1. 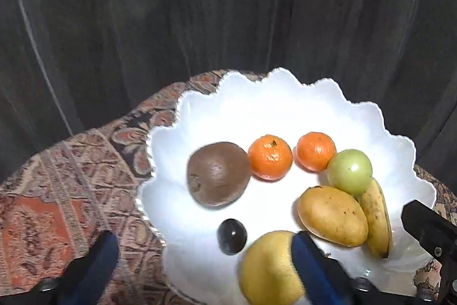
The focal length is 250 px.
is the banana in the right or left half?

right

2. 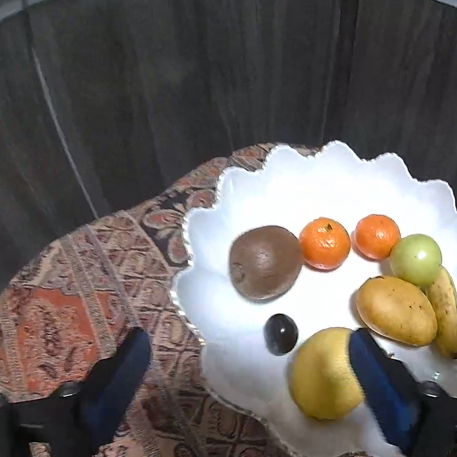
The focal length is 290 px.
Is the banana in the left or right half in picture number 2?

right

